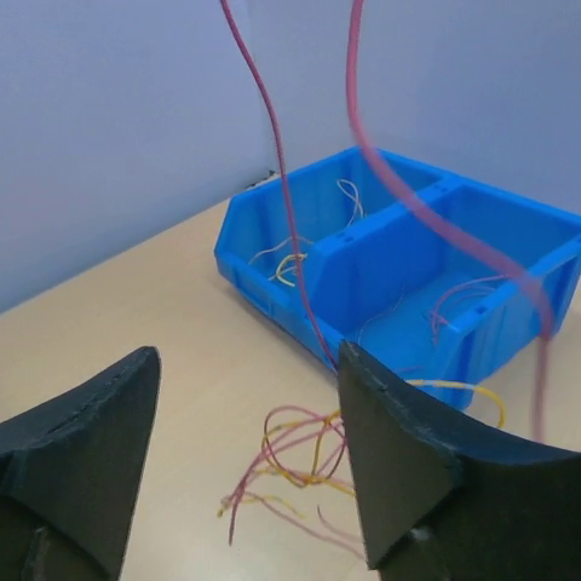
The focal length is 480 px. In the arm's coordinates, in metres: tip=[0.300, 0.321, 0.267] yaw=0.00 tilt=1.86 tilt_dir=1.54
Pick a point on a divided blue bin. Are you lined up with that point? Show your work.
Divided blue bin: pixel (380, 271)
Spot straight below the gripper: below the image
Gap right in the image ≈ 0.102 m
Gap up in the image ≈ 0.302 m
Image right, in the arm's axes = (cos(yaw), sin(yaw)) = (cos(0.00), sin(0.00)) = (1.000, 0.000)
Image up, in the arm's axes = (-sin(yaw), cos(yaw)) = (0.000, 1.000)
Move = gap right × image right + gap up × image up = 0.102 × (1.000, 0.000) + 0.302 × (0.000, 1.000) = (0.102, 0.302) m
New position = tip + move = (0.300, 0.321) + (0.102, 0.302) = (0.402, 0.623) m
Length of the move = √(0.102² + 0.302²) = 0.319 m
Lined up (within 0.02 m)? 0.319 ≥ 0.02, so no
